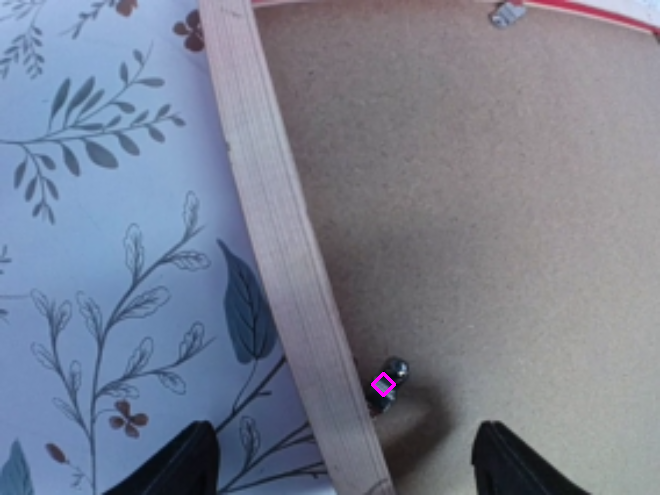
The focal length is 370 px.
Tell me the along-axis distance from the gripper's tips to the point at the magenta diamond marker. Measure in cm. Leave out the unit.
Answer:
1.2
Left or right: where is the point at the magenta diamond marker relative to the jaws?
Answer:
right
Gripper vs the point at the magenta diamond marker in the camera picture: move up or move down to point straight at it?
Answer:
up
